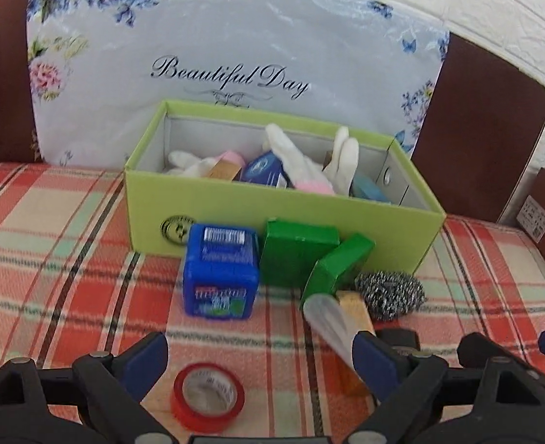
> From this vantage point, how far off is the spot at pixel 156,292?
Approximately 29 cm.
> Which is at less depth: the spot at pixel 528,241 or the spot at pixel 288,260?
The spot at pixel 288,260 is closer to the camera.
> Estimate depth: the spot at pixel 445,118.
The depth is 42 cm.
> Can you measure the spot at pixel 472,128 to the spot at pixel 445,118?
It's about 5 cm.
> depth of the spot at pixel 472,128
The spot at pixel 472,128 sits about 42 cm away.
